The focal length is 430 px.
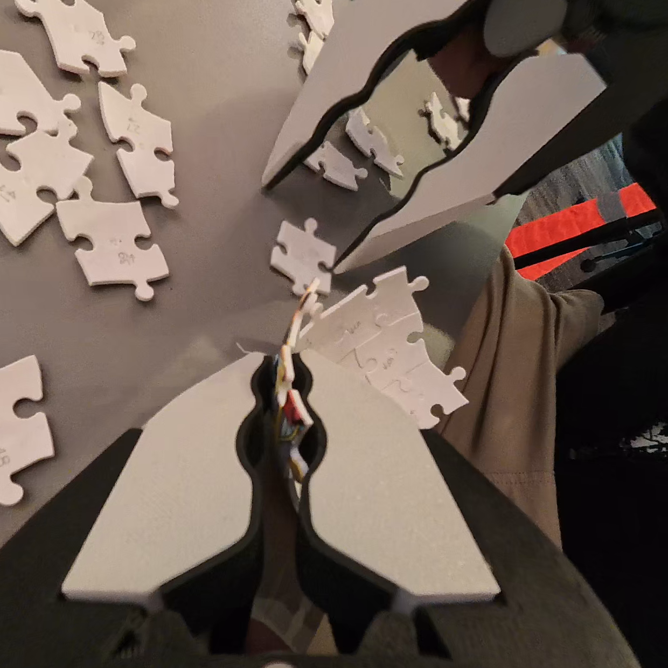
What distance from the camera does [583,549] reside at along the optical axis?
253 mm

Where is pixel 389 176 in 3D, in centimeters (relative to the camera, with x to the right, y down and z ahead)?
(2.7, -8.3, 25.6)

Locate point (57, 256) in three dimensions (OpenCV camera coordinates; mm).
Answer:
(-84, -23, 125)

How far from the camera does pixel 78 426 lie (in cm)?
11.3

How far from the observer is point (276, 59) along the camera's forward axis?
221 millimetres

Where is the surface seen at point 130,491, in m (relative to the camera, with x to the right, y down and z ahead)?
(-0.037, 0.029, 0.072)

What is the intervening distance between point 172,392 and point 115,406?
0.018m

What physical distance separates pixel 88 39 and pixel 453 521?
18.7 centimetres

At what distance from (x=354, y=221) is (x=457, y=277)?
0.081 m

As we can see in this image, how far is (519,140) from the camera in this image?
0.537 feet

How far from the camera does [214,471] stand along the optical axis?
7.8 centimetres

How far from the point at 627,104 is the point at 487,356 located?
204 mm

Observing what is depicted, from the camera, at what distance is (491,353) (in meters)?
0.342

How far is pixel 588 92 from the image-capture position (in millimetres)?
158

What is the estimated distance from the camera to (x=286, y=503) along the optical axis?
15.0cm

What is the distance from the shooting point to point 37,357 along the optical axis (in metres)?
0.113

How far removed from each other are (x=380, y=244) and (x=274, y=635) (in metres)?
0.149
